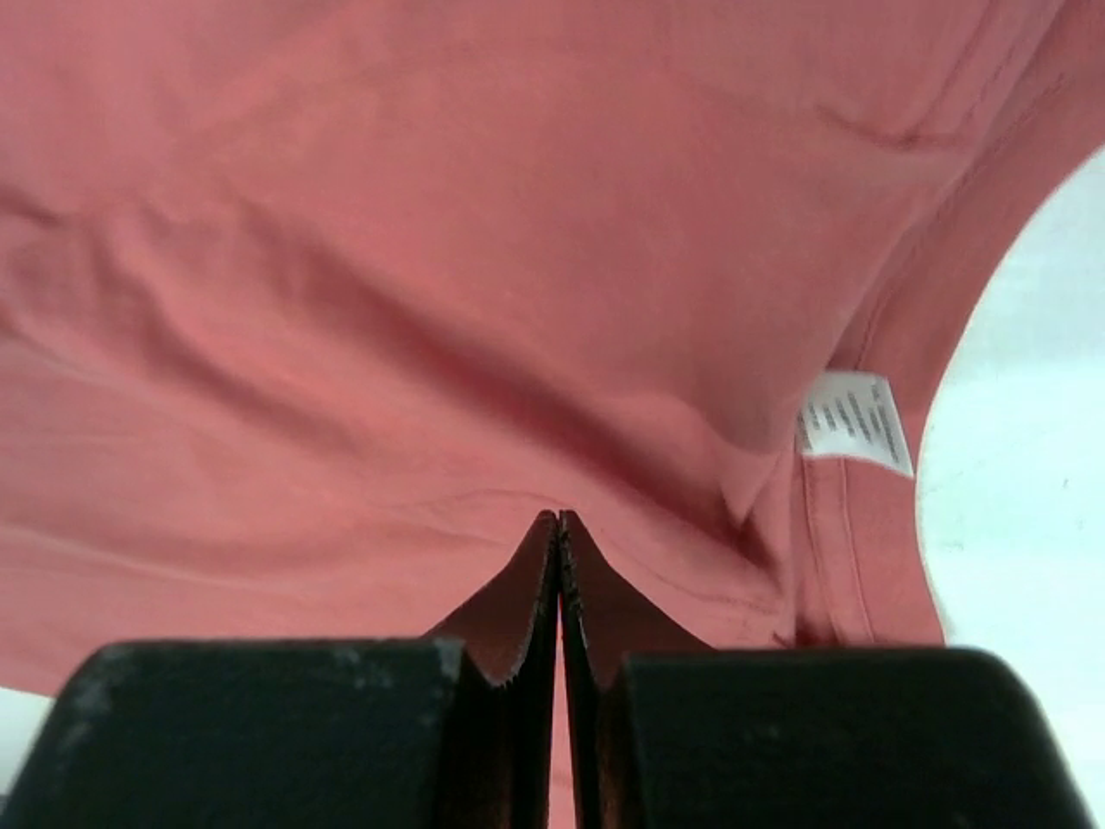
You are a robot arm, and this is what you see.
**Question:** Is the white label small enough across to fit a 1.2 cm opening? Yes or no?
**Answer:** no

**Question:** Find the distance between the white label and the camera.
**Answer:** 16.5 cm

